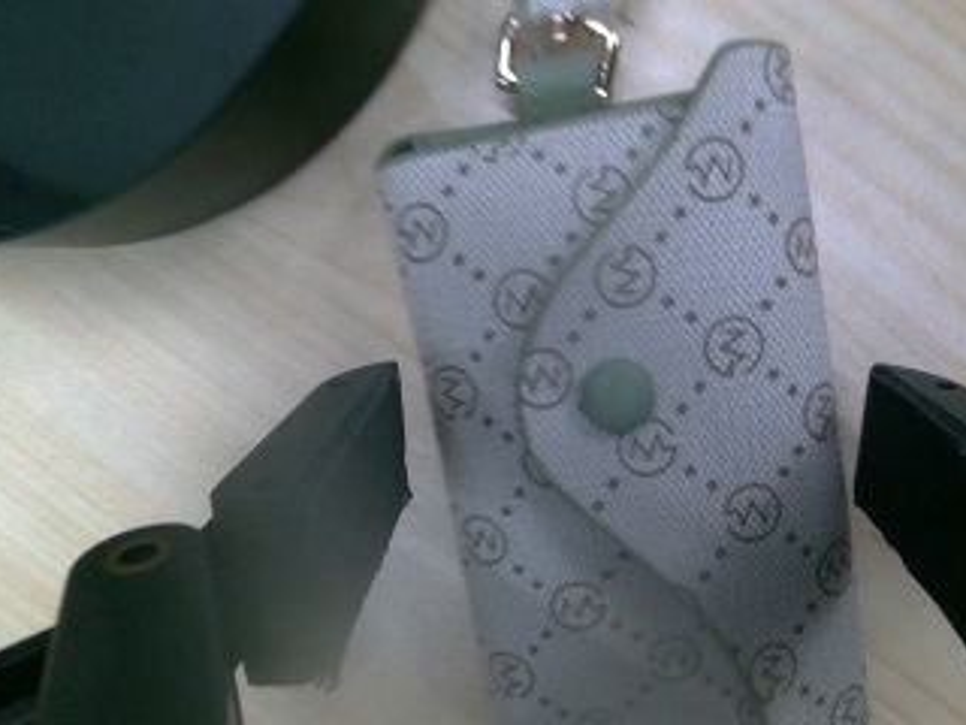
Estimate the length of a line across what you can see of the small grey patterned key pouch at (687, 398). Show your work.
Real span ≈ 5.9 cm
Opposite edges: (439, 434), (827, 379)
Span in the image = √((827 − 439)² + (434 − 379)²) = 392 px
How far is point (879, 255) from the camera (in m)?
0.113
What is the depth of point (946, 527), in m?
0.076
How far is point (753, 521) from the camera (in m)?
0.094
